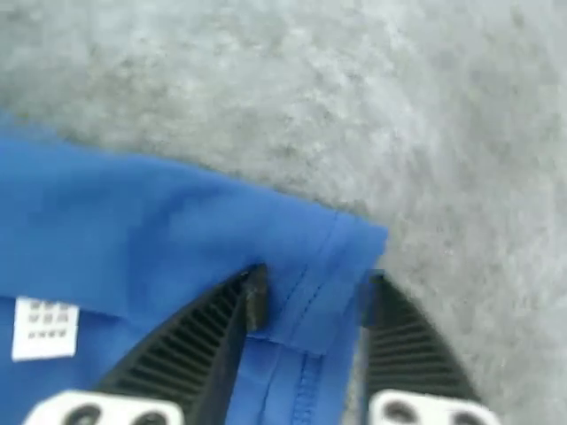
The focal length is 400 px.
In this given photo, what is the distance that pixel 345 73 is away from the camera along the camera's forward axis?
0.117m

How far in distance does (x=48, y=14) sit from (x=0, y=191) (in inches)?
1.89

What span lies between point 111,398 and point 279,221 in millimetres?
60

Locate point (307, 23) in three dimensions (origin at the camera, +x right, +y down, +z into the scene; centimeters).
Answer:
(0.4, -5.4, 11.4)

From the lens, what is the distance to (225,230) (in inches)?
4.50

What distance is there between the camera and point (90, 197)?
105mm

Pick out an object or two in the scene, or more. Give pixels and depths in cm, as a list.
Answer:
- small white label (43, 330): 10.5 cm

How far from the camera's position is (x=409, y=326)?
99 millimetres

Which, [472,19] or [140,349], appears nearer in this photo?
[140,349]

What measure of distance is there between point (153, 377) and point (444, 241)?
0.310 feet

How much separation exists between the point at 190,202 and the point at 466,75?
3.58 inches

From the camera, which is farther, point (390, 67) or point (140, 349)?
point (390, 67)

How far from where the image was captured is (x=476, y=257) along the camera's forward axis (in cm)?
13.2

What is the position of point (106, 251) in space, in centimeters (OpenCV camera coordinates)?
(-5.0, 1.0, 10.8)

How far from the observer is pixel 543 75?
12.5 cm

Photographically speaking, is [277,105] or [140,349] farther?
[277,105]

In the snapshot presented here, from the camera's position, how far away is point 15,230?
0.329 feet

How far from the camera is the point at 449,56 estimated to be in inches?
4.75
